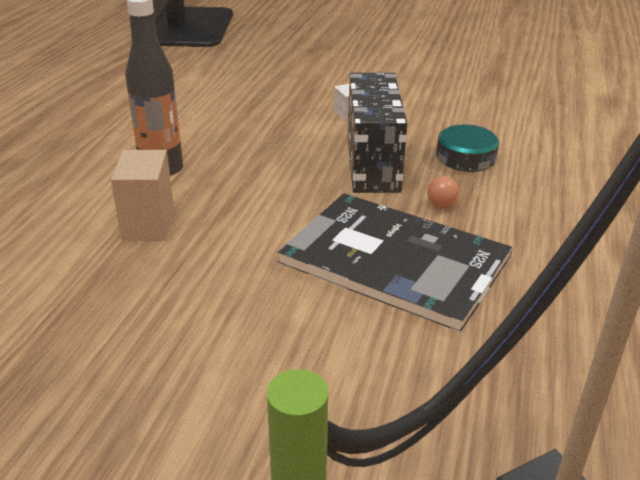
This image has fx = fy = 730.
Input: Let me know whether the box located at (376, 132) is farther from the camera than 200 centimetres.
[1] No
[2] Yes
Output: [1] No
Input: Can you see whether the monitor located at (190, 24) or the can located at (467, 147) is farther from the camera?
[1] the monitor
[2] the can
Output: [1] the monitor
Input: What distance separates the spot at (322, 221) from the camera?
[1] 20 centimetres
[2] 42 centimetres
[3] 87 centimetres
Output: [3] 87 centimetres
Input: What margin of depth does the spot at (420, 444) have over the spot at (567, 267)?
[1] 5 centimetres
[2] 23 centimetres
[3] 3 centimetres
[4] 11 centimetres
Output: [2] 23 centimetres
